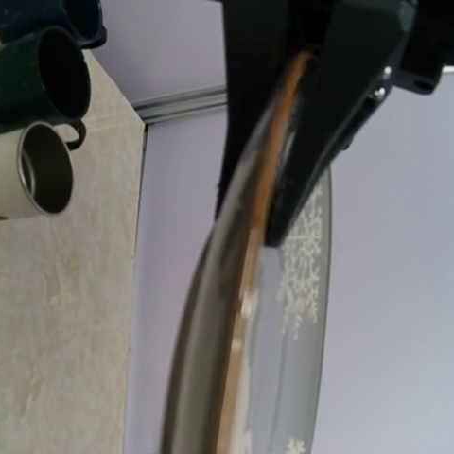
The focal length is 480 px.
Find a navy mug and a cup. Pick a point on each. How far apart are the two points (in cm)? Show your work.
Navy mug: pixel (16, 18), depth ≈ 43.9 cm
Cup: pixel (13, 175), depth ≈ 34.8 cm
Offset across the image ≈ 17.0 cm
Depth offset = 43.9 - 34.8 = 9.1 cm
Total distance = √(offset across the image² + depth offset²) = √(17.0² + 9.1²) = 19.3 cm
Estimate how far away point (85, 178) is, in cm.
60.0
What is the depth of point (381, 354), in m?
0.572
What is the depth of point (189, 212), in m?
0.751
